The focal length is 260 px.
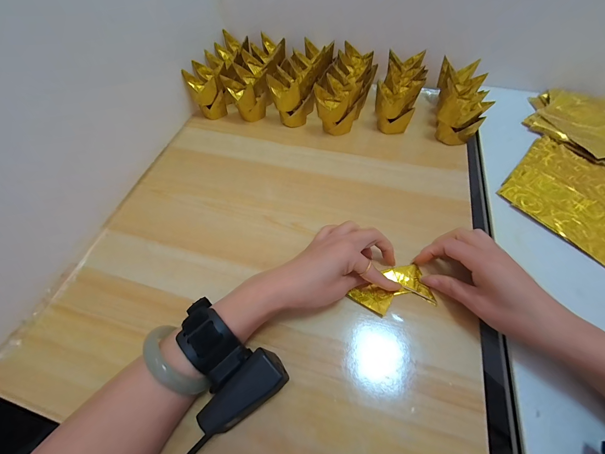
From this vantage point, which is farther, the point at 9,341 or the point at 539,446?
the point at 9,341

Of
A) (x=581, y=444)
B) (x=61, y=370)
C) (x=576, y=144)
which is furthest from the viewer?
(x=576, y=144)

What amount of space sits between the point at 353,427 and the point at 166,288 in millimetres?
230

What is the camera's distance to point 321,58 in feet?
1.39

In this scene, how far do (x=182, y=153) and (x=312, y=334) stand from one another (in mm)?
335

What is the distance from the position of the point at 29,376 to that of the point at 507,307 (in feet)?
1.43

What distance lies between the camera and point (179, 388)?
0.647ft

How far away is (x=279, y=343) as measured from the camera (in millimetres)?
254

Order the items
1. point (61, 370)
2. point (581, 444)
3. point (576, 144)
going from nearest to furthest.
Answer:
1. point (581, 444)
2. point (61, 370)
3. point (576, 144)

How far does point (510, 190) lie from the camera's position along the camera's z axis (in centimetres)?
32.9

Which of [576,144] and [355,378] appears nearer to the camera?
[355,378]

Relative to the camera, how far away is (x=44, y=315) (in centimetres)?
27.9

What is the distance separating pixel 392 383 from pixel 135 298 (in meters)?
0.28

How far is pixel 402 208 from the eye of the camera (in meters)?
0.34

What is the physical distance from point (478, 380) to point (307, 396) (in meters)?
0.15

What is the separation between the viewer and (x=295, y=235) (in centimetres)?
32.1

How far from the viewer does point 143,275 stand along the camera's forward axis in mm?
300

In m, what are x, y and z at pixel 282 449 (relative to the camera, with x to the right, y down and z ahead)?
(-0.016, 0.180, 0.211)

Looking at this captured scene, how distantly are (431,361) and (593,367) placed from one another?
0.11 meters

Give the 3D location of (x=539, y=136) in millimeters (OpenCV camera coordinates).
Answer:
(354, -136, 389)

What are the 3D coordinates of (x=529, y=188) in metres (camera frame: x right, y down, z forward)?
(0.288, -0.049, 0.331)

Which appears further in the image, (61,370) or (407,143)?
(407,143)

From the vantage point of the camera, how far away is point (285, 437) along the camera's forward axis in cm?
21.5
